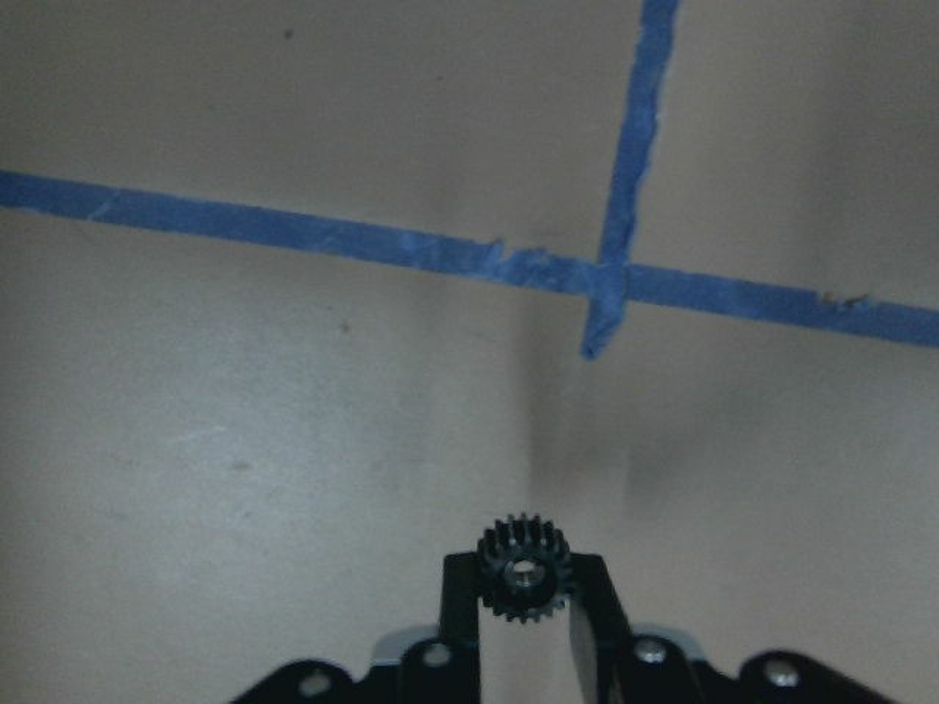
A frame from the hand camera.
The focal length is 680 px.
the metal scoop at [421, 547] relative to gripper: no metal scoop in view
